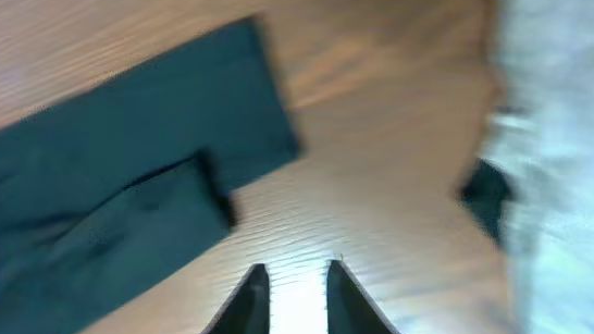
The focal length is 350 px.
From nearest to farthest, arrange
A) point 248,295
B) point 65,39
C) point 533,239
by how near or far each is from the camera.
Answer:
point 248,295 < point 533,239 < point 65,39

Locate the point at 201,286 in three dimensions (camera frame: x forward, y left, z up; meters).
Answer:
(0.308, 0.083, -0.104)

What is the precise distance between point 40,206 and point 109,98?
129mm

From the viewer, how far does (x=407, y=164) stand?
10.51 inches

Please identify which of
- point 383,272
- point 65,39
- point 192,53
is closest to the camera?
point 383,272

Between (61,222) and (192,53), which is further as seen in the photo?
(61,222)

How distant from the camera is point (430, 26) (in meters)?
0.259

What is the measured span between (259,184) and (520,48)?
0.209 m

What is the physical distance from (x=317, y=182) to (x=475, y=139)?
12.1cm

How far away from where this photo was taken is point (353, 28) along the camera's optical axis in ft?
0.890

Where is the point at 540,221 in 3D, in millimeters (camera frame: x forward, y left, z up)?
(232, -160, -36)

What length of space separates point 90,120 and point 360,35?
25.4cm

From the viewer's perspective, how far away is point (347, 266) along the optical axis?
0.919 feet

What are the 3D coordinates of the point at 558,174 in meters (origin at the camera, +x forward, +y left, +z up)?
(0.222, -0.165, -0.005)

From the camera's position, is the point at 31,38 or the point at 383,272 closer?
the point at 383,272

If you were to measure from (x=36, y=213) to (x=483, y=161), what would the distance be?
0.402m

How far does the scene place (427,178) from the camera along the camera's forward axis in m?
0.265

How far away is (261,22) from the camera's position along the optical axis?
11.28 inches

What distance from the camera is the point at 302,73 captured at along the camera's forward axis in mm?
281

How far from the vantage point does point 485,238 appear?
0.258m

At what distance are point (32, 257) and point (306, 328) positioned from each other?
0.276 metres

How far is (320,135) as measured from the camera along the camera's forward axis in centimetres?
28.0

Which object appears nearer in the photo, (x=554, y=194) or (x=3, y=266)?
(x=554, y=194)
